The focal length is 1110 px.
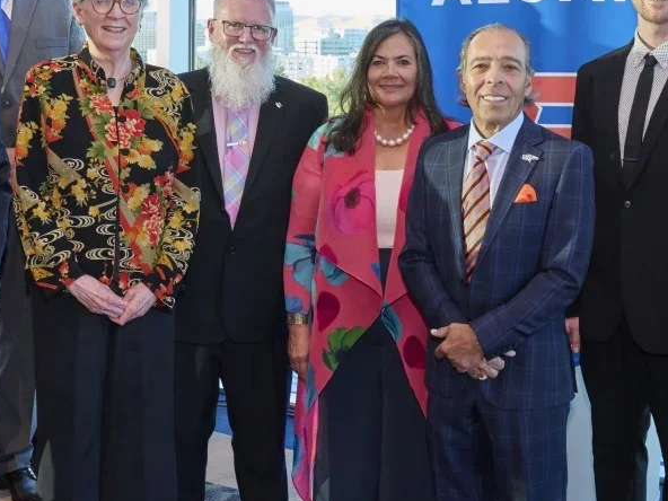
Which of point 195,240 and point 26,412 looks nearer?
point 195,240

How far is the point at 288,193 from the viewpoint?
10.2 feet

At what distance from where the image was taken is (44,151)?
274 cm

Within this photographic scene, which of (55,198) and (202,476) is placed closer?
(55,198)

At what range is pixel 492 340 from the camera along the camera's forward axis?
255cm

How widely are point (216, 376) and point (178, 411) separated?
0.47 ft

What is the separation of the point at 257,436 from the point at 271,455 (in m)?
0.07

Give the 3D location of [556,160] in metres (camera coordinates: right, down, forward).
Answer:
(0.52, -0.21, 2.60)

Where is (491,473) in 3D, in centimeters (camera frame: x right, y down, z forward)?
(38, 54, 273)

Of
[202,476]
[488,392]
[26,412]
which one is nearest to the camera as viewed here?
[488,392]

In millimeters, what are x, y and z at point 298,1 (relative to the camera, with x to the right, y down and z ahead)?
(-157, -1095, 4867)

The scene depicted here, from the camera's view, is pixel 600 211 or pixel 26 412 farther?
pixel 26 412

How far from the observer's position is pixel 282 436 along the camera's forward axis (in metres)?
3.20

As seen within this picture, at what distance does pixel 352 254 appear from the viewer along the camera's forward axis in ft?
9.58

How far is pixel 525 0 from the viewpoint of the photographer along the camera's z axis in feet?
11.3

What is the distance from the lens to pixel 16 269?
3.54m

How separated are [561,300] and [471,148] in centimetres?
43

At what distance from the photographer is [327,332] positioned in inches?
117

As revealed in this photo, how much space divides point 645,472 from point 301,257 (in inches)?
42.3

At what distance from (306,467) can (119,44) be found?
4.28 ft

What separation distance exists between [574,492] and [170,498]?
138 cm

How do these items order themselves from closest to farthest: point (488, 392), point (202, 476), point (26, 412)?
point (488, 392)
point (202, 476)
point (26, 412)

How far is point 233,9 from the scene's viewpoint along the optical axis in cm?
298
